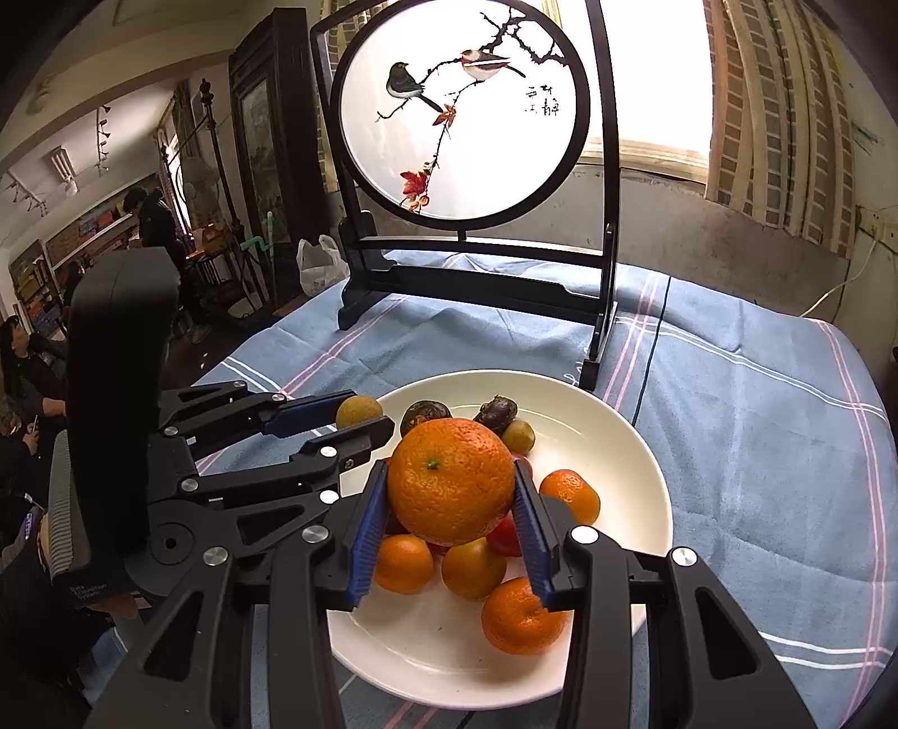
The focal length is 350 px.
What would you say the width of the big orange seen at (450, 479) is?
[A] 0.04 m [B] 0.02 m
A
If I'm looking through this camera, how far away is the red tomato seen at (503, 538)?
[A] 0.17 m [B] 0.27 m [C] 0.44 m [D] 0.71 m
A
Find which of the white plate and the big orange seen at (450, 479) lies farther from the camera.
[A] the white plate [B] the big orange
A
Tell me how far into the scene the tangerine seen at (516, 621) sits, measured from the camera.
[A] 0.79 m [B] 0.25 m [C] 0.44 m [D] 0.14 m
D
